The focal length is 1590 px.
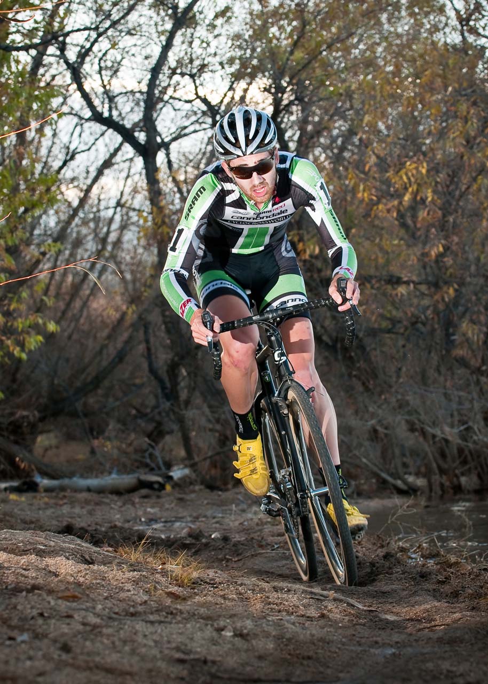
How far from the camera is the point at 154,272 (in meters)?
28.6

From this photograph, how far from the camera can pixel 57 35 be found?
76.1ft

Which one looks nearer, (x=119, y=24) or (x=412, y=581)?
(x=412, y=581)

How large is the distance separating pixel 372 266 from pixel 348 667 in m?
20.0

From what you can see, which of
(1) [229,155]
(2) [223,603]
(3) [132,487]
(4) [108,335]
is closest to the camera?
(2) [223,603]

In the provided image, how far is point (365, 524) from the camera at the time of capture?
29.5 feet

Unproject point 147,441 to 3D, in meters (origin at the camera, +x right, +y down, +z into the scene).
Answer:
(-1.67, 1.72, 27.45)

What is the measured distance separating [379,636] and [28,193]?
48.1 ft

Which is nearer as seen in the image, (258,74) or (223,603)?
(223,603)

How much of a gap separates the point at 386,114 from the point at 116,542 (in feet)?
45.2

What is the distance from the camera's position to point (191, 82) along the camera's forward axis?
86.8 ft

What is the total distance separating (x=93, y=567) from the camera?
7746mm

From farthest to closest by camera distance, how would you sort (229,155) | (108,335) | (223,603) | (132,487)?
1. (108,335)
2. (132,487)
3. (229,155)
4. (223,603)

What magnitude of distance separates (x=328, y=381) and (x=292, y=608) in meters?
18.2

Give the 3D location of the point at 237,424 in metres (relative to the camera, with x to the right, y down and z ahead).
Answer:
(-0.04, 0.52, 10.15)

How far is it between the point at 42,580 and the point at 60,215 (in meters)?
25.7

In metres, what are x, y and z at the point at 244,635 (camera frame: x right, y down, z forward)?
(0.00, 1.10, 6.01)

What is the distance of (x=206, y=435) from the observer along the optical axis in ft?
90.0

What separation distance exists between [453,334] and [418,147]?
2872mm

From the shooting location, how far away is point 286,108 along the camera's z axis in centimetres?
2594

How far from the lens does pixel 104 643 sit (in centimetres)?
525

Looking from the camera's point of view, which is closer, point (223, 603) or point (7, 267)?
point (223, 603)

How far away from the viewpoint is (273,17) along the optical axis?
26.2 meters
